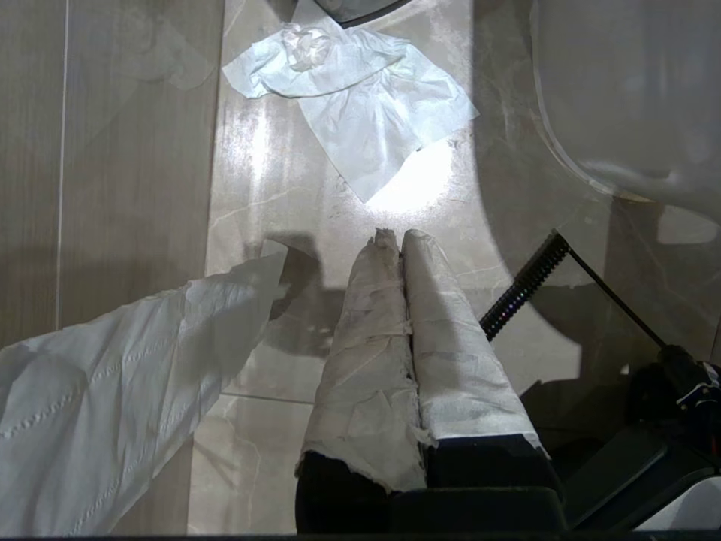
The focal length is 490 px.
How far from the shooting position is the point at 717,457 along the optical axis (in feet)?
1.112

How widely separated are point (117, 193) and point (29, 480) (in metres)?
0.272

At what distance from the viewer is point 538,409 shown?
0.588m

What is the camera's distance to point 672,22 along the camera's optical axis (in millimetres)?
320

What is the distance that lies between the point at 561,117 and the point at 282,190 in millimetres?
308

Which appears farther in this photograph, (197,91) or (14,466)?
(197,91)

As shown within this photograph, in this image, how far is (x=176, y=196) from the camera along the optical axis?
455 mm

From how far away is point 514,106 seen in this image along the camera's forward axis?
0.540 m

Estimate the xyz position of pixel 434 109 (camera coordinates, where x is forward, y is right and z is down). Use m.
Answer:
(0.537, 0.081, -0.176)

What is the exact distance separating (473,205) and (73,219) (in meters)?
0.402

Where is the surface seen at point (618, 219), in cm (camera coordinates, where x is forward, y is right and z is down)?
(55.8, 29.3, -5.7)

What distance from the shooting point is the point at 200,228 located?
536 mm

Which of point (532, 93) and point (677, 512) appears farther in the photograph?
point (532, 93)

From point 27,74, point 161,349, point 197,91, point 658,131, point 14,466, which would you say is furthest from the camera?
point 197,91

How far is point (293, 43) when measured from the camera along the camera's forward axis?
514mm

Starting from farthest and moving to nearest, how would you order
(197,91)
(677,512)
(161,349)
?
1. (197,91)
2. (677,512)
3. (161,349)

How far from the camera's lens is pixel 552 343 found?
0.575 m

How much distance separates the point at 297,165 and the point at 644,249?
1.337 ft

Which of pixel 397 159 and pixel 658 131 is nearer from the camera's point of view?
pixel 658 131

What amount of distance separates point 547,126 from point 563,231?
118 millimetres

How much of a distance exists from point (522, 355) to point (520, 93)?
297mm

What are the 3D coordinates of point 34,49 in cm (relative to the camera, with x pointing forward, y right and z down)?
(23.9, -16.1, -10.9)

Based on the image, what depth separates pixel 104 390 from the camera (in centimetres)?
15.0
